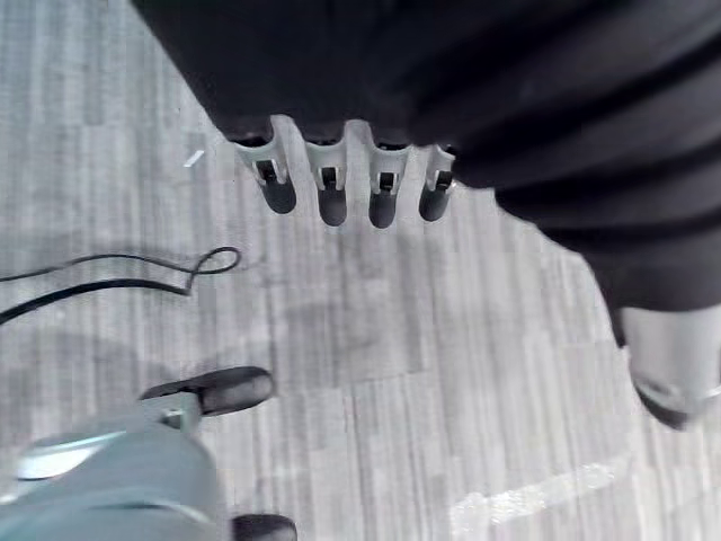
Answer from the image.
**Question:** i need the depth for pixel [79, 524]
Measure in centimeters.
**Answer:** It's roughly 15.6 cm from the lens.

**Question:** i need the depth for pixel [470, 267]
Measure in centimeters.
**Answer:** It's roughly 70.3 cm from the lens.

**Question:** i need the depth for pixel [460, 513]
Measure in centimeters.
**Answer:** It's roughly 66.1 cm from the lens.

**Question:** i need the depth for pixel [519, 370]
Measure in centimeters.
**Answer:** It's roughly 71.6 cm from the lens.

